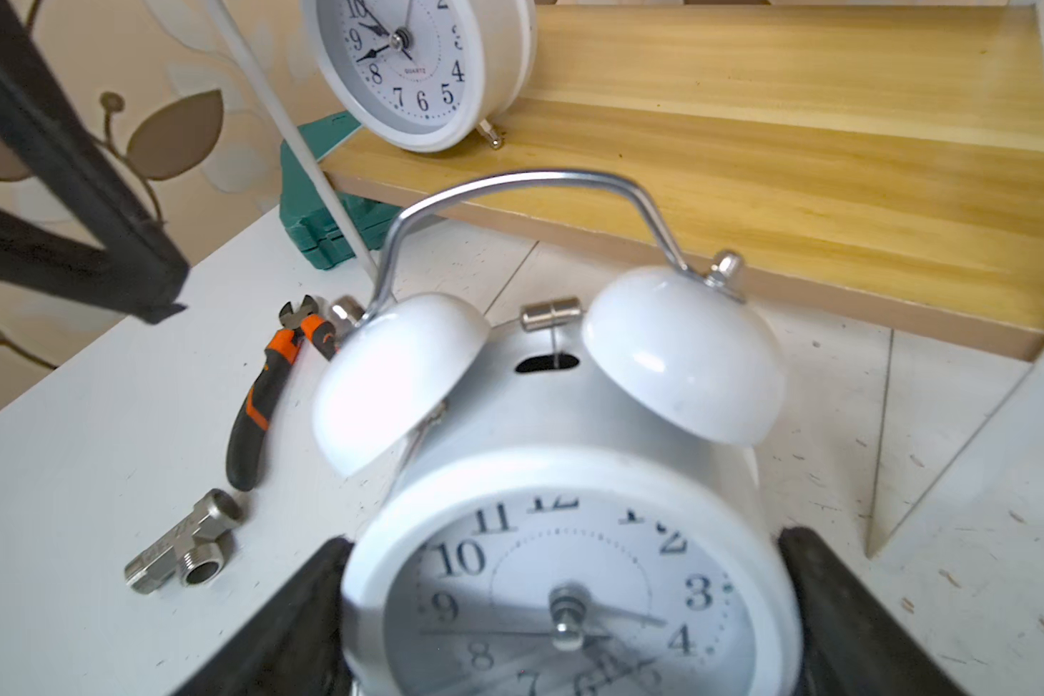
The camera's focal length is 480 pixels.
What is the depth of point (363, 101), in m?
0.208
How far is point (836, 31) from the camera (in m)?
0.238
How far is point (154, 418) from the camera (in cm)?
35.9
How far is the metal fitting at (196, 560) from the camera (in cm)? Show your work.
True size ≈ 3.6 cm
Endpoints: (170, 530), (212, 577)
Apparent size = √((212 − 170)² + (577 − 530)²) = 63 px
Distance = focal length × true size / apparent size = 480 × 3.6 / 63 = 27.4 cm
